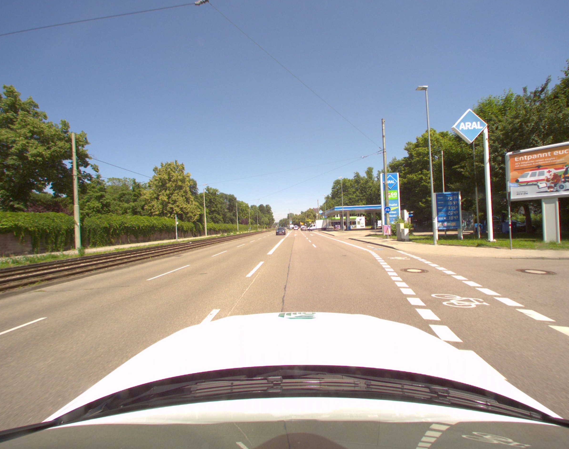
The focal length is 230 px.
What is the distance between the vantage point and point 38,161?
1920cm

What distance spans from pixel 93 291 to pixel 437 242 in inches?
669

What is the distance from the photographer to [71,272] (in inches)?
381

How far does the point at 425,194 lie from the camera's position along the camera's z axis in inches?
1326

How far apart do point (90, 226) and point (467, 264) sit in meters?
29.6

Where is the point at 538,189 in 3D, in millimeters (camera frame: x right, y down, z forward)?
(14175, -1932, 12249)

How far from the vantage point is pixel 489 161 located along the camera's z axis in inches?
584

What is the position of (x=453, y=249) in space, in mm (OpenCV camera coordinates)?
(9300, 1362, 12215)

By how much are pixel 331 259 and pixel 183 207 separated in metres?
41.0

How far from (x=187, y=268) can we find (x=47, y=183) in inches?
834

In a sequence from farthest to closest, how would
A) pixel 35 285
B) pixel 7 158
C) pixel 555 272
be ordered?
pixel 7 158 > pixel 35 285 > pixel 555 272

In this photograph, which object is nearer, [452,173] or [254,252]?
[254,252]

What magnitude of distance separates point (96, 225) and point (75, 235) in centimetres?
269

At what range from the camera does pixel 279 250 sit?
47.4 feet

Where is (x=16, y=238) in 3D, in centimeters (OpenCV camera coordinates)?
(-1922, 100, 1738)

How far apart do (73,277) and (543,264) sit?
1652 cm

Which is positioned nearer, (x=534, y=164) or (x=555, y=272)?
(x=555, y=272)

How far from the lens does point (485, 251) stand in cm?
1109

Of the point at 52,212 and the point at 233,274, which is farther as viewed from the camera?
the point at 52,212

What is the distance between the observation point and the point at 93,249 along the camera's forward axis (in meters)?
21.4

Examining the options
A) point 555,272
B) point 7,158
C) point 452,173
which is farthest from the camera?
point 7,158

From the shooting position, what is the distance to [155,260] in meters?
12.5

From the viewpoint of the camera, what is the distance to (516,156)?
12.8m
